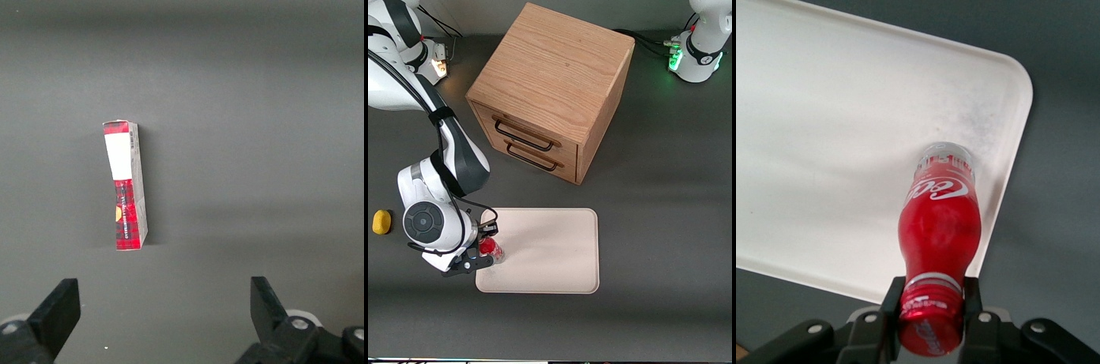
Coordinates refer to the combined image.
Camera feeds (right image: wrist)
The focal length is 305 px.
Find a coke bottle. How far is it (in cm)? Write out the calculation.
Position in the image: (937, 229)
Opposite edges: (900, 250), (977, 250)
Apparent size = 977 - 900 = 77 px
Physical size ≈ 3.9 cm
Distance from the camera = focal length * physical size / apparent size = 305 * 3.9 / 77 = 15.4 cm
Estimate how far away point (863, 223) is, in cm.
31.2
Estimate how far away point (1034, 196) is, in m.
0.298
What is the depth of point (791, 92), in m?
0.282
